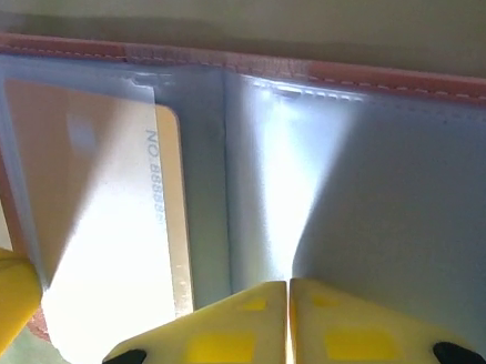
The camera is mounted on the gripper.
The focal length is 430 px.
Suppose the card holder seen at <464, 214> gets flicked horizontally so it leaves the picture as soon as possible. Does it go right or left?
right

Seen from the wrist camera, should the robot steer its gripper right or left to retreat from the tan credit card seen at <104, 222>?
right

